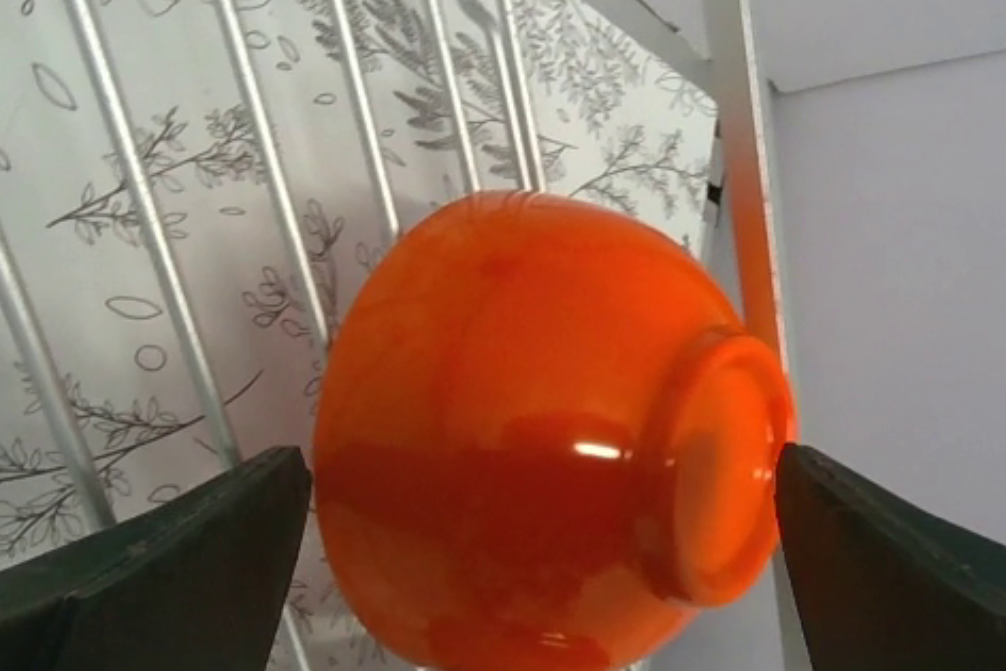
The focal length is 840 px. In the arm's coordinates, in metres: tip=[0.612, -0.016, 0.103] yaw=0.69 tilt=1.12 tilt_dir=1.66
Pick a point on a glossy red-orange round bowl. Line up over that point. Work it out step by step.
Glossy red-orange round bowl: at (553, 431)
Going straight down, the gripper lands at: (538, 464)
Error right in the picture ≈ -0.005 m
Error up in the picture ≈ 0.007 m
Picture right, in the arm's axes = (cos(yaw), sin(yaw)) = (cos(0.69), sin(0.69)) = (0.771, 0.637)
Picture up, in the arm's axes = (-sin(yaw), cos(yaw)) = (-0.637, 0.771)
Move = error right · picture right + error up · picture up = -0.005 · (0.771, 0.637) + 0.007 · (-0.637, 0.771) = (-0.008, 0.002) m
New position = tip + move = (0.612, -0.016) + (-0.008, 0.002) = (0.604, -0.014) m
Length of the move = √((-0.008)² + 0.002²) = 0.008 m
Already lined up (within 0.02 m)? 0.008 < 0.02, so yes
